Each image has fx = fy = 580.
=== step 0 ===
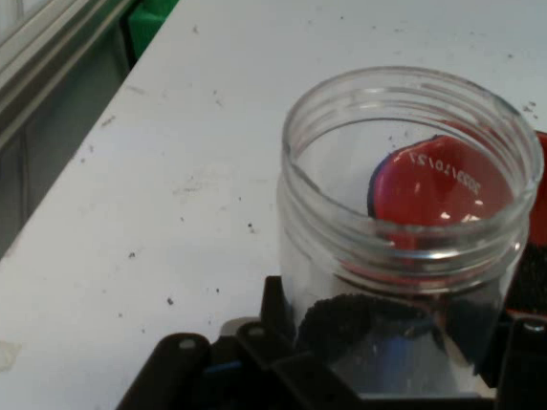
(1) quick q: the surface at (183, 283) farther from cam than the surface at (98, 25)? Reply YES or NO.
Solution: NO
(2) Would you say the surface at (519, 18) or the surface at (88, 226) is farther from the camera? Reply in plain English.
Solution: My answer is the surface at (519, 18).
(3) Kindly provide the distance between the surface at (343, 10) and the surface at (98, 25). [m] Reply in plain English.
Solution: About 0.329 metres, straight-line.
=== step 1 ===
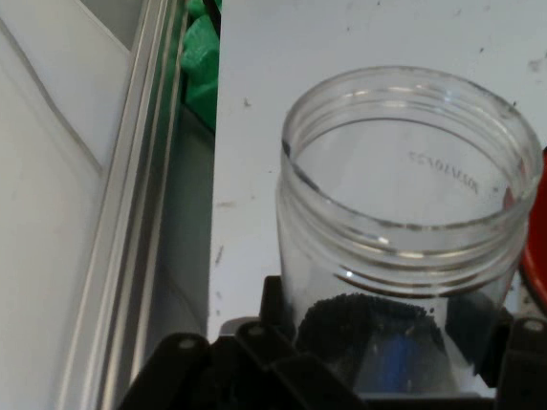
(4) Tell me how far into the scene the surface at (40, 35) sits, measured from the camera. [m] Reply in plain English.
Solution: It's 0.735 metres away.
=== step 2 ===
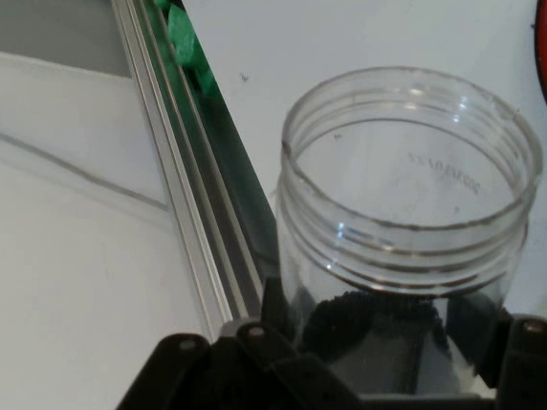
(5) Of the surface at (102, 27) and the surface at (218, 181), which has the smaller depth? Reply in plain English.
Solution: The surface at (218, 181) is nearer.
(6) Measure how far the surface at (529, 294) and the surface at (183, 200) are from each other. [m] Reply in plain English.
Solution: ~0.450 metres
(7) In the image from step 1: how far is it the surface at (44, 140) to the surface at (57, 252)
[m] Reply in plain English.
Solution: About 0.138 metres, straight-line.
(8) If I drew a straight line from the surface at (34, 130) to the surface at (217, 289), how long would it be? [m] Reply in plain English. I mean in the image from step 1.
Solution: Roughly 0.346 metres in a straight line.
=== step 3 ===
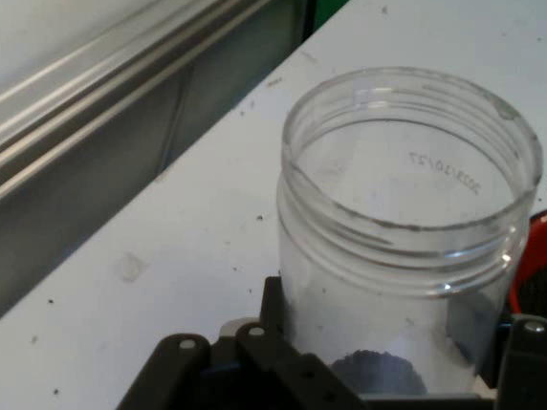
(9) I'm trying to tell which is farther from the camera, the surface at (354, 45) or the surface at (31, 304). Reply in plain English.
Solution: The surface at (354, 45) is further.
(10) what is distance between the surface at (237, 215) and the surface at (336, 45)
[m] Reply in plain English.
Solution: 0.245 metres
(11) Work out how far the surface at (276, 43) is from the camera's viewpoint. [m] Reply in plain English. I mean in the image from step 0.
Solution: I'd say 0.596 metres.
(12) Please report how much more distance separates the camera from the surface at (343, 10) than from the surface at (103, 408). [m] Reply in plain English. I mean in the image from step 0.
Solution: 0.347 metres, approximately.
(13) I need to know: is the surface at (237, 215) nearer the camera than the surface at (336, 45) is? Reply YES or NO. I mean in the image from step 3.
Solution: YES
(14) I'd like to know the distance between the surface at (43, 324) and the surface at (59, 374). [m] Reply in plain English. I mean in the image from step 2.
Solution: I'd say 0.055 metres.
